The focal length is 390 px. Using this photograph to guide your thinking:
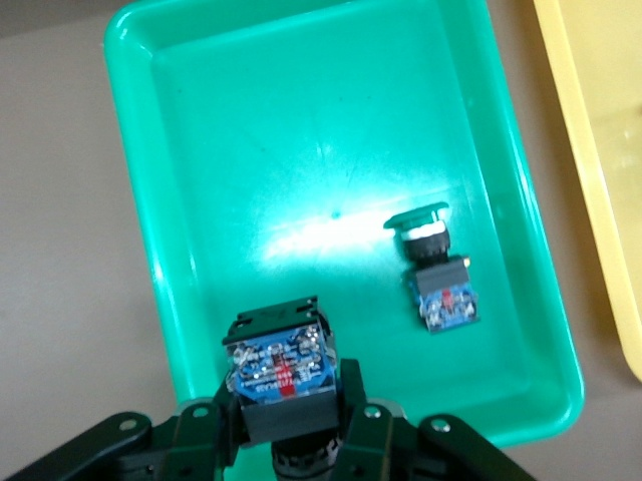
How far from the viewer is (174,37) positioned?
275 millimetres

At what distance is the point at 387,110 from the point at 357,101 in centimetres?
2.2

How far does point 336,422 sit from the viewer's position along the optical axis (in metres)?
0.132

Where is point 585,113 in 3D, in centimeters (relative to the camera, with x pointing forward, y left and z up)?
(24.2, -16.5, 8.1)

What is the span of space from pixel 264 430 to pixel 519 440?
0.189 meters

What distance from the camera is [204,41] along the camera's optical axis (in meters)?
0.280

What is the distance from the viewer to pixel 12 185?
11.00 inches

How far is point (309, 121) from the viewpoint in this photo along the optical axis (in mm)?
276

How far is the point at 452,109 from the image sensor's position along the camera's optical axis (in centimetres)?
27.3

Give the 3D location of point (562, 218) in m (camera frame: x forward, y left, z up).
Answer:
(0.265, -0.164, 0.016)

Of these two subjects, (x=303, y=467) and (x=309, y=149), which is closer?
(x=303, y=467)

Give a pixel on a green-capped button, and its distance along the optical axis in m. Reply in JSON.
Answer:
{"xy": [436, 272], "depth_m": 0.240}

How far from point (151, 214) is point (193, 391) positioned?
11.8cm

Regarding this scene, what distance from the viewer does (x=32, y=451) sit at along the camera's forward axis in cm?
27.1

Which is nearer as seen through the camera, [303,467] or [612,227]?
[303,467]

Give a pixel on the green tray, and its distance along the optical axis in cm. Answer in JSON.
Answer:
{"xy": [301, 120], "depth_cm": 27.6}

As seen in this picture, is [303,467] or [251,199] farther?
[251,199]

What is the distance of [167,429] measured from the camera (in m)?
0.114

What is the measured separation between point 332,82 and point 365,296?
154 millimetres
